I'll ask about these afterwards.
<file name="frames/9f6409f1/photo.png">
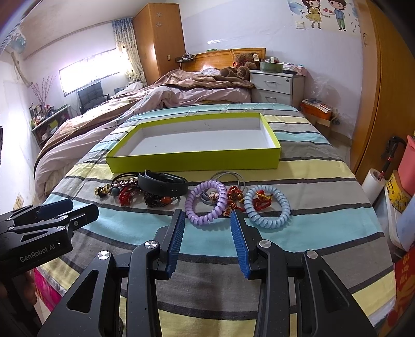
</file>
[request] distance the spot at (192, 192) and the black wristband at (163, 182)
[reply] Approximately 4.0 cm
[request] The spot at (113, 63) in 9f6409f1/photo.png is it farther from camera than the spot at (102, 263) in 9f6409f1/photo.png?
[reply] Yes
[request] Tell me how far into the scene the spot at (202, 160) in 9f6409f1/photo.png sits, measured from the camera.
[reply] Approximately 21.4 cm
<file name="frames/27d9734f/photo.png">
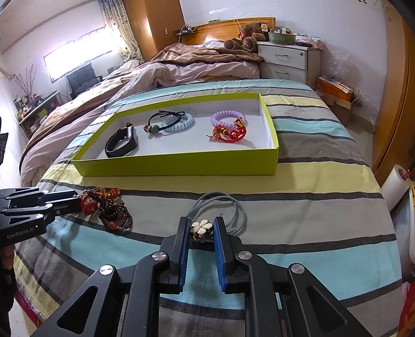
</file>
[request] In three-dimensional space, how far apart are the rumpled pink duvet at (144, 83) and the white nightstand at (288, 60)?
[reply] Approximately 94.6 cm
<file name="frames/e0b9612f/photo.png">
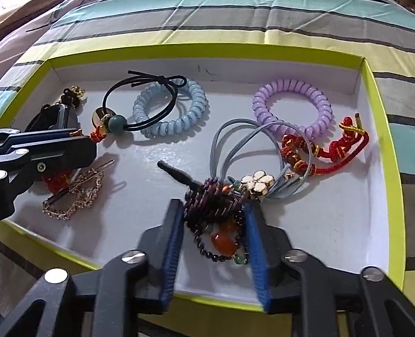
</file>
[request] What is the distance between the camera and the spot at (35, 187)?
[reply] Approximately 16.2 cm
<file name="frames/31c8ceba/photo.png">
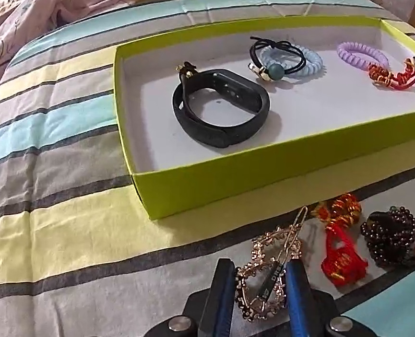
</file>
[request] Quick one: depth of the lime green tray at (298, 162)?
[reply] Approximately 15.0 cm
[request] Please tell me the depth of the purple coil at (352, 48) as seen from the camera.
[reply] Approximately 25.9 cm
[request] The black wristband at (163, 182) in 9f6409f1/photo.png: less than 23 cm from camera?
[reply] Yes
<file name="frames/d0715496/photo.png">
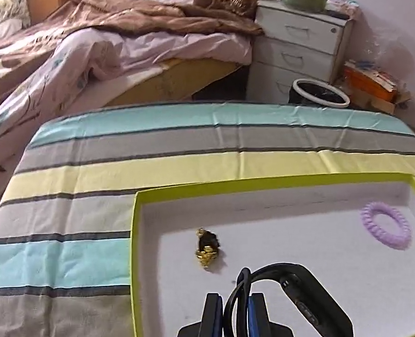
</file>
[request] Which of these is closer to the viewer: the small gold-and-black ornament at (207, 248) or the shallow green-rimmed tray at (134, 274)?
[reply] The shallow green-rimmed tray
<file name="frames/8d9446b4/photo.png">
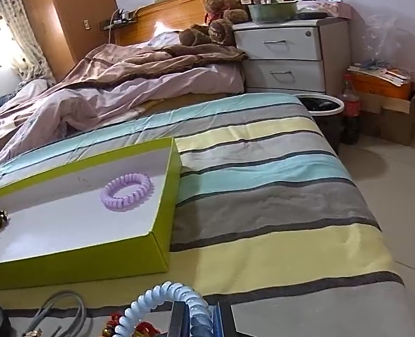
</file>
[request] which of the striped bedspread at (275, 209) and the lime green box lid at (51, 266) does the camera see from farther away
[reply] The striped bedspread
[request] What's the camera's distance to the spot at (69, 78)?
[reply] Approximately 213.8 cm
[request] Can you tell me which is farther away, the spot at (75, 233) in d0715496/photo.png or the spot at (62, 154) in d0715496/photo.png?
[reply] The spot at (62, 154) in d0715496/photo.png
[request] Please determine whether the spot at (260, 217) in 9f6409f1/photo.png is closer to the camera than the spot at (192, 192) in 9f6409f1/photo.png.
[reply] Yes
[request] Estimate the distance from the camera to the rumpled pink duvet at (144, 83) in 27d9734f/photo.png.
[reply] Approximately 73.5 cm
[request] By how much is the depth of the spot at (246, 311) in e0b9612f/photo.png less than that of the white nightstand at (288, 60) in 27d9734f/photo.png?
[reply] 82.3 cm
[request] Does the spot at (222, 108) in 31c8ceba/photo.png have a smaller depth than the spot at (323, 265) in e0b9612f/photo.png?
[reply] No
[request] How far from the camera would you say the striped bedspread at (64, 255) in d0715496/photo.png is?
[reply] Approximately 20.2 cm
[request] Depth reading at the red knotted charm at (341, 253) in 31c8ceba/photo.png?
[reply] Approximately 12.1 cm
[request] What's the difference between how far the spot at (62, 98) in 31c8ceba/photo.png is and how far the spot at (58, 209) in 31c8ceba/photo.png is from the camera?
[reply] Approximately 7.8 cm
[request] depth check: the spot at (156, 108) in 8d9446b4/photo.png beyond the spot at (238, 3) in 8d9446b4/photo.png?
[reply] No
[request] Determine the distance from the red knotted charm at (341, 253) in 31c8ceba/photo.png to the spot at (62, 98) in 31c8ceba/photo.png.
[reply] Approximately 24.3 cm
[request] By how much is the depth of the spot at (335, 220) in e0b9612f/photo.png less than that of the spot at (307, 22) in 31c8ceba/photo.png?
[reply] 12.8 cm
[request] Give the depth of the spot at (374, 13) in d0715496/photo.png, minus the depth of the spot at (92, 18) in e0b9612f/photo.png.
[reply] 88.7 cm
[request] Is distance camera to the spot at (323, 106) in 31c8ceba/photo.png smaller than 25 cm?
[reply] Yes
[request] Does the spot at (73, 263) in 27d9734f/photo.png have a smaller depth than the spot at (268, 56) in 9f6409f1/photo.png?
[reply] Yes
